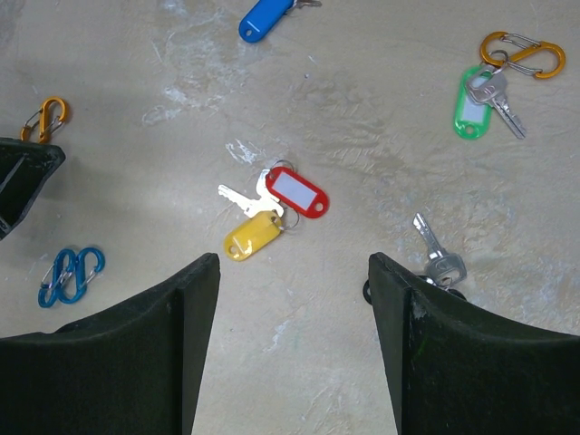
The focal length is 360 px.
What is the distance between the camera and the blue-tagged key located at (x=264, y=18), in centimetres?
25.7
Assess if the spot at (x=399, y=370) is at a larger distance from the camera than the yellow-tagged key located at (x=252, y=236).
no
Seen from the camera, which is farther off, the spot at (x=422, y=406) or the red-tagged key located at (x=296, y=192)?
red-tagged key located at (x=296, y=192)
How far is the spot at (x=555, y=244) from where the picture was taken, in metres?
0.226
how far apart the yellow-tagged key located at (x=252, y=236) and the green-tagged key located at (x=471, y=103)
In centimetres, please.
17.5
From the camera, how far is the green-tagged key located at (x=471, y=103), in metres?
0.236
